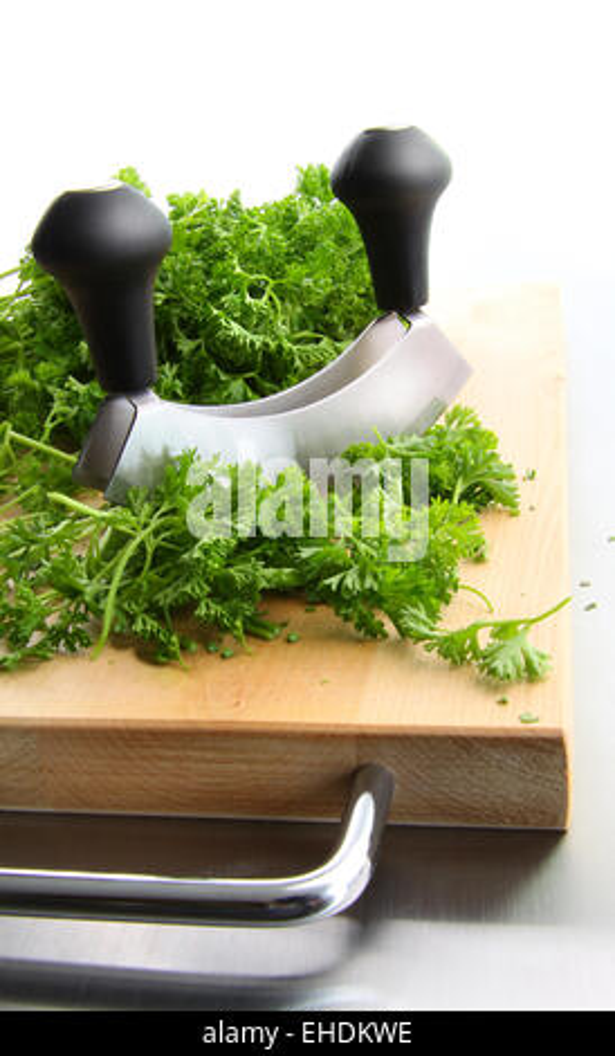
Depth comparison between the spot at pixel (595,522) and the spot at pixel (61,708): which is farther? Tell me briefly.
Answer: The spot at pixel (595,522) is farther.
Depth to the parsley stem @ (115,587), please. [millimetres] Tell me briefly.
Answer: It's 841 mm away.
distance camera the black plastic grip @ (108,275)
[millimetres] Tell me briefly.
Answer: Maybe 851 mm.
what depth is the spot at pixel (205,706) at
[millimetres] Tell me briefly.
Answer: Its depth is about 805 mm.
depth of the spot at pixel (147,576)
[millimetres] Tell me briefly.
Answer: Roughly 846 mm.
